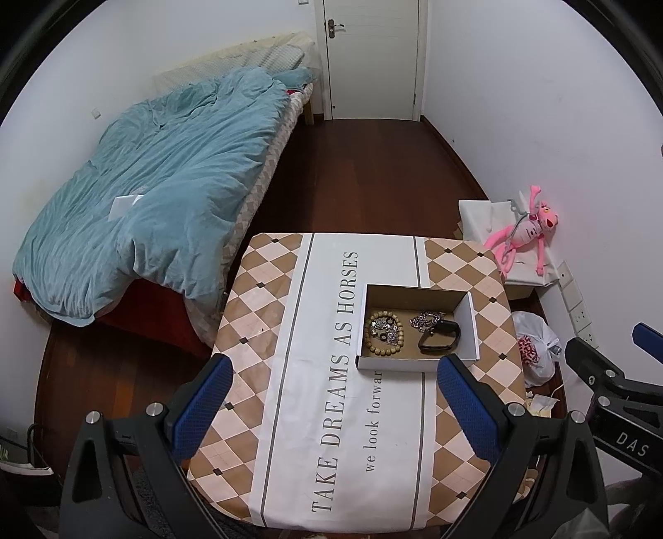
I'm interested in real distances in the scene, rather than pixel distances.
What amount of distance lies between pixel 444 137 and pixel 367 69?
92.2 centimetres

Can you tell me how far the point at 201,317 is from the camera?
517mm

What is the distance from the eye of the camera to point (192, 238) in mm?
438

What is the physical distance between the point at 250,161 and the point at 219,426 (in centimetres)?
66.6

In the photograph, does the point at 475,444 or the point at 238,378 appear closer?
the point at 475,444

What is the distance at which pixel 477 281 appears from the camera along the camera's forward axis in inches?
18.48

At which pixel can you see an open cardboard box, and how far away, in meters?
[468,327], 0.360 meters

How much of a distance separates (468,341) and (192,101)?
6.577 ft

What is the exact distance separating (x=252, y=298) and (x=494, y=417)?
0.466m

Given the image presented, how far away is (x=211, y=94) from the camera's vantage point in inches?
49.79

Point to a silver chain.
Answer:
(427,320)

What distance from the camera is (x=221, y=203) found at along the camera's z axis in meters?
0.522

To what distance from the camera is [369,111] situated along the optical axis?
202.2cm

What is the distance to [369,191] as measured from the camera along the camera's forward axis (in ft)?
4.560

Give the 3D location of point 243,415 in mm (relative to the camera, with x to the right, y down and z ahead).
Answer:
(-144, 215, 352)

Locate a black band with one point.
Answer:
[440,337]

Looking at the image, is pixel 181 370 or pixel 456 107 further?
pixel 456 107

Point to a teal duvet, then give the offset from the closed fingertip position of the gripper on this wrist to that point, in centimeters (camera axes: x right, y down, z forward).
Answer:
(157, 199), offset (-37.7, -21.2, 30.2)

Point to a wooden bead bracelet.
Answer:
(383, 331)

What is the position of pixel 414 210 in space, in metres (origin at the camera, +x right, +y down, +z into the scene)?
(0.444, -0.381, 1.283)

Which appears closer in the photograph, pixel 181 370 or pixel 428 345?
pixel 428 345

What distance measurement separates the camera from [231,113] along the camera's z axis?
2.839 ft
